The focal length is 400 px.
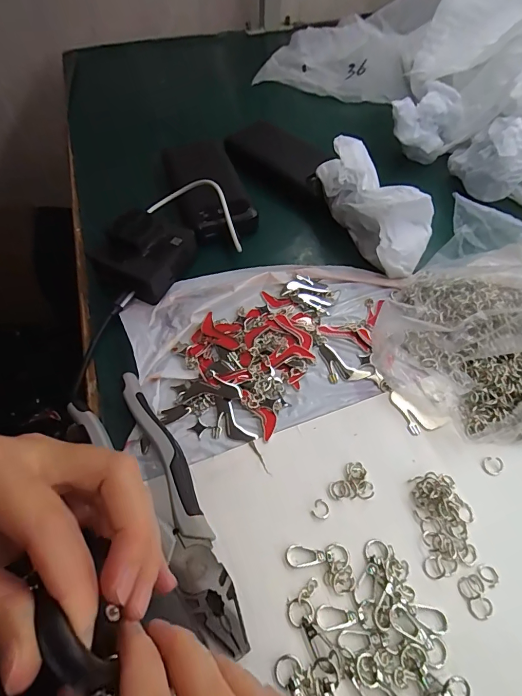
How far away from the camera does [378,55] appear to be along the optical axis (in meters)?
0.580

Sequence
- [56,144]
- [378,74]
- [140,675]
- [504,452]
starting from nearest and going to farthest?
[140,675] → [504,452] → [378,74] → [56,144]

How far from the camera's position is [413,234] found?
1.224 ft

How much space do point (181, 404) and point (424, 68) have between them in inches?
19.64

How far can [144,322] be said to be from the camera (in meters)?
0.360

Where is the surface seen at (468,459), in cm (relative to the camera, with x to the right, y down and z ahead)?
(15.2, 8.2, 29.3)

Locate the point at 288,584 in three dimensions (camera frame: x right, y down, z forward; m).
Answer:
(0.017, 0.147, 0.249)

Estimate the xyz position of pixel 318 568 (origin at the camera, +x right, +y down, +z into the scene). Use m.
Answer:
(0.037, 0.139, 0.252)

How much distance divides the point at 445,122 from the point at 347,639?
524mm

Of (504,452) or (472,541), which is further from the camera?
(504,452)

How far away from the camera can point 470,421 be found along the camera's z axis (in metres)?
0.303

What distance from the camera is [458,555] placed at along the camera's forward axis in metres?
0.257

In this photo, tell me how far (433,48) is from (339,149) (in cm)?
24.6

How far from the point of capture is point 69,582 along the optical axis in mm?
132

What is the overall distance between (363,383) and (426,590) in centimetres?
14.8

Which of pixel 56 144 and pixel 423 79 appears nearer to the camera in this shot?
pixel 423 79

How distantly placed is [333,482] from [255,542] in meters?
0.067

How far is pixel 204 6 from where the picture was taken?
2.831 feet

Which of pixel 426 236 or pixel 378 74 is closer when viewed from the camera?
pixel 426 236

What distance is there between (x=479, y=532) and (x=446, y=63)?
20.80 inches

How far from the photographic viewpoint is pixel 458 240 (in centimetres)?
39.4

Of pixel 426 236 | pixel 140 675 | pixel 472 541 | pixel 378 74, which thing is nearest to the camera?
pixel 140 675

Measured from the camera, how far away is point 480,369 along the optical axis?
31.6 cm
